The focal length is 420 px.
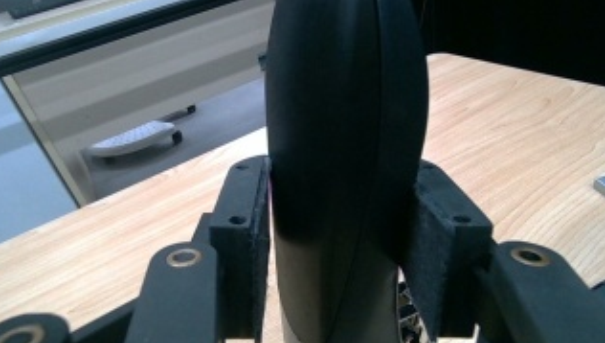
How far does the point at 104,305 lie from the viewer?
370 millimetres

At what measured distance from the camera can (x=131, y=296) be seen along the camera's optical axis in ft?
1.224

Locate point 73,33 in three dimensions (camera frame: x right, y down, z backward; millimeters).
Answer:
(-559, -337, -985)

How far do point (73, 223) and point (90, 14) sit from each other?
879 mm

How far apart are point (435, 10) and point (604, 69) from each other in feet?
1.716

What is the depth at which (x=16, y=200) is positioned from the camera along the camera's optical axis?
1.304 m

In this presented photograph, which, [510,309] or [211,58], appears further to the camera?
[211,58]

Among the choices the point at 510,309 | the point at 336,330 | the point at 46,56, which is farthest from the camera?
the point at 46,56

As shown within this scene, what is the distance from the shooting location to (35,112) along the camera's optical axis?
4.181ft

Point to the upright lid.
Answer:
(347, 129)

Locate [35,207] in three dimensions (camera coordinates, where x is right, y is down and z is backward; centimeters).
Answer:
(-88.9, 12.1, -134.5)

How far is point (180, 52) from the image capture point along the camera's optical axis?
1.459m

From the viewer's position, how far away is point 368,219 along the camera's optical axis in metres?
0.081

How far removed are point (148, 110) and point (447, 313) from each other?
1.551m

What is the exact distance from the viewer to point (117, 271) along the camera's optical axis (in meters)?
0.406

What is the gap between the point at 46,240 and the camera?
1.548 feet

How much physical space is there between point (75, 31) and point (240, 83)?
671mm

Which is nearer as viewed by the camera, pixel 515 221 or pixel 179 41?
pixel 515 221
